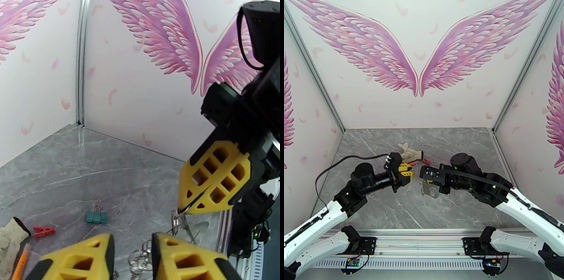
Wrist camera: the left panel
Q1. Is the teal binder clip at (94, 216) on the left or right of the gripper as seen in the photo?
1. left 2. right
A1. 1

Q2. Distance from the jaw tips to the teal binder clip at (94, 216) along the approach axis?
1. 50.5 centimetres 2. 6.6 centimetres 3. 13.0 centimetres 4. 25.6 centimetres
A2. 4

